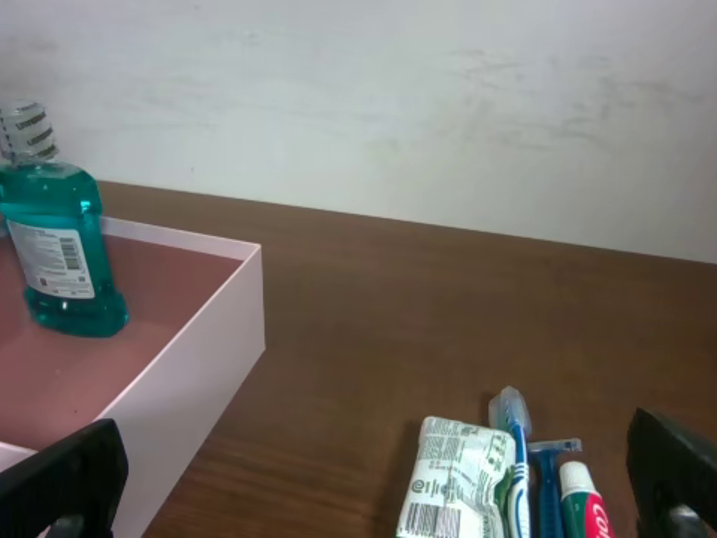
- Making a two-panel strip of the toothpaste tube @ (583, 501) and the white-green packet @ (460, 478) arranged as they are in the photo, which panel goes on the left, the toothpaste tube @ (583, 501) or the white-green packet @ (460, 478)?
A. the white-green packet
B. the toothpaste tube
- A.
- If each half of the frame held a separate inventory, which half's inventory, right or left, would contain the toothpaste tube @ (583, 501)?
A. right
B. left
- A.
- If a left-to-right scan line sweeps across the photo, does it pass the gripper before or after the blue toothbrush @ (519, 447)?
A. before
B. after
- A.
